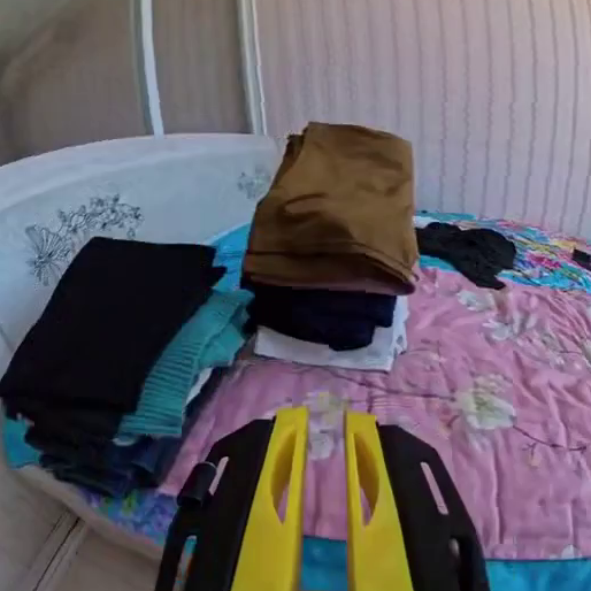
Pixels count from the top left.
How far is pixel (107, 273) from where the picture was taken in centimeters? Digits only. 49.9
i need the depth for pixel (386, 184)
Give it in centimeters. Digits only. 54.4
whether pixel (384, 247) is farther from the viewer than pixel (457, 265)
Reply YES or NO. NO.
